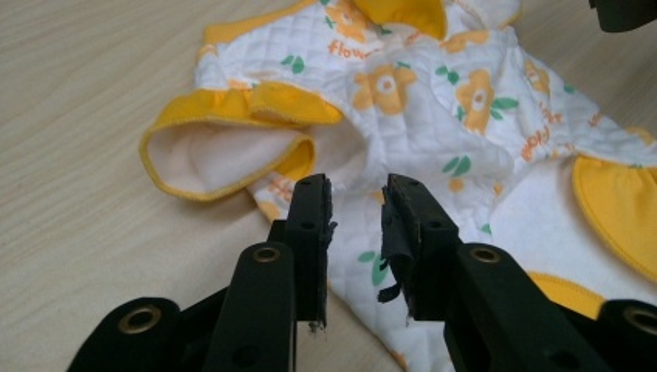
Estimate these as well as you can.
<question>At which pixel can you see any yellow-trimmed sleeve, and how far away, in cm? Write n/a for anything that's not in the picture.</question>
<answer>(225, 148), 15 centimeters</answer>
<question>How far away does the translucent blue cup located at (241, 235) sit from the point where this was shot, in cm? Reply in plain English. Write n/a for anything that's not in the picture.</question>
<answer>n/a</answer>
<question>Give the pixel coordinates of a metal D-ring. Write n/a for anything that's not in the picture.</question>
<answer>n/a</answer>
